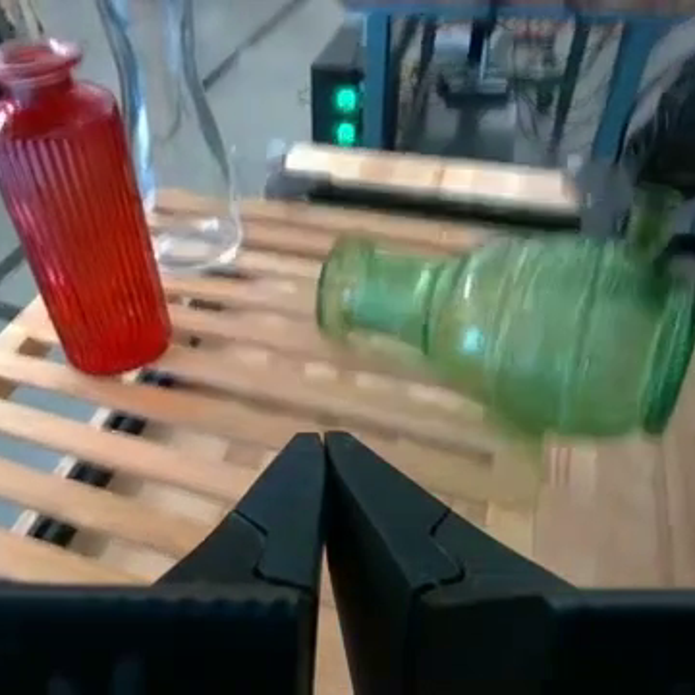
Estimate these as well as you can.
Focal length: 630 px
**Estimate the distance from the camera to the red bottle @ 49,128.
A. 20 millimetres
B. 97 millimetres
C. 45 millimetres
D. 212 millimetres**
D

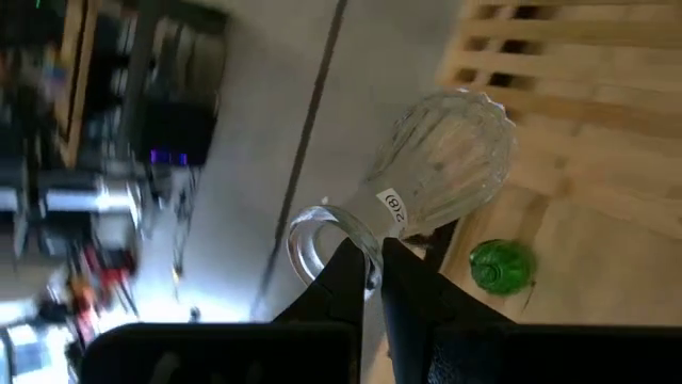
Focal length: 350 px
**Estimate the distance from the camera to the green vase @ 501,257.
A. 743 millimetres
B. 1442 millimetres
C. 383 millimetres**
C

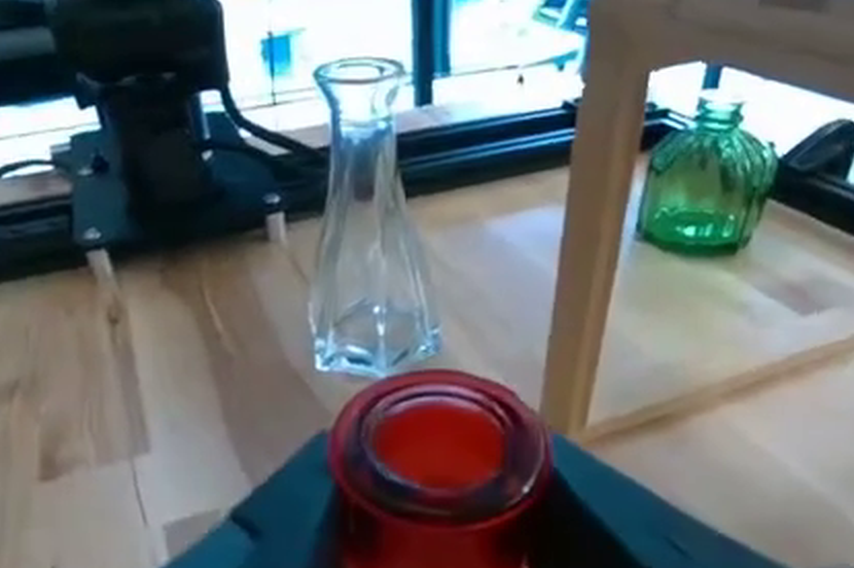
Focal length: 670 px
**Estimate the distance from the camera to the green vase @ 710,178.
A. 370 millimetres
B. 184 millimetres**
A

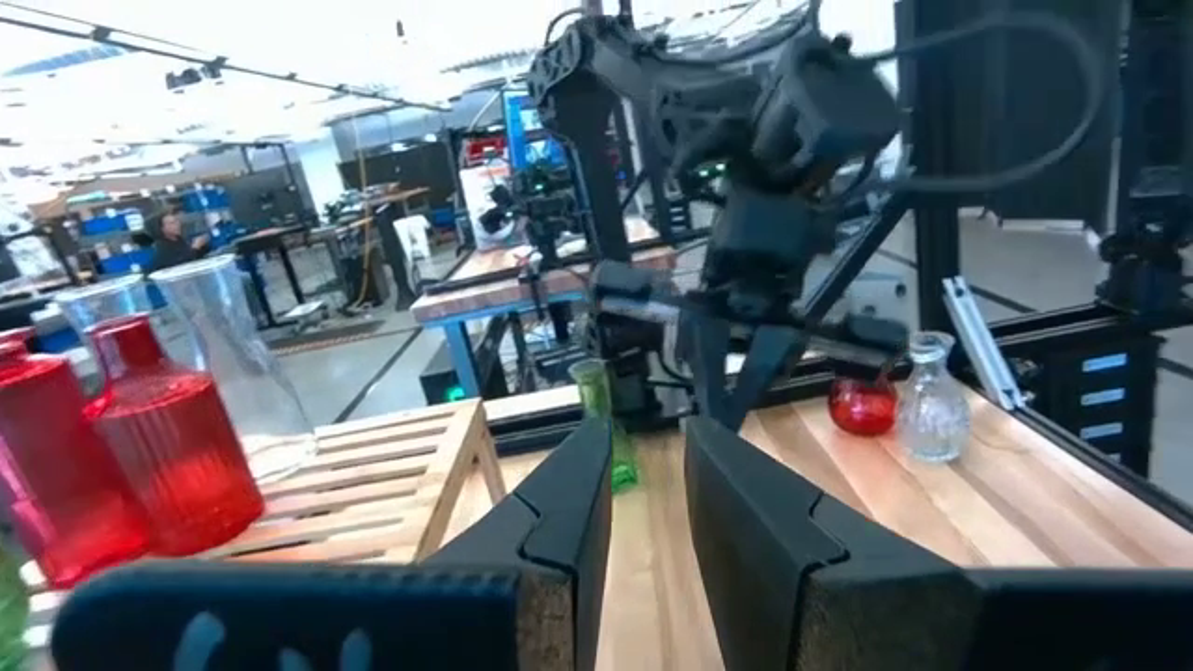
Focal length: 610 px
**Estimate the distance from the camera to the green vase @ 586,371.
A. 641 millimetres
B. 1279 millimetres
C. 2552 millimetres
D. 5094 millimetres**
A

